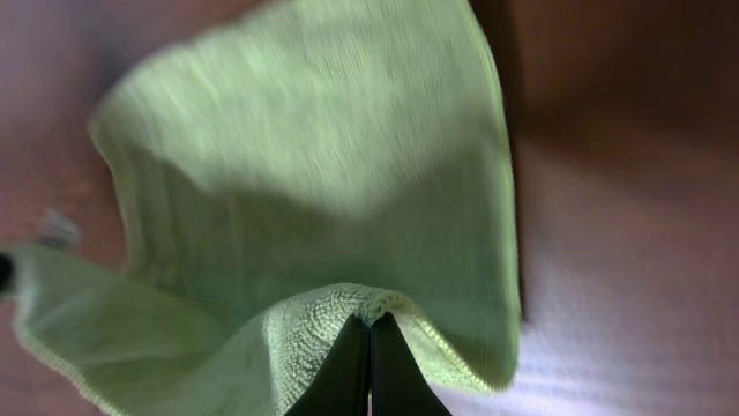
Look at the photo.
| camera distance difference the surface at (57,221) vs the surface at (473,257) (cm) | 21 |
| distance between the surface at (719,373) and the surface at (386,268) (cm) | 13 |
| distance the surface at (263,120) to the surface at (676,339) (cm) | 21 |
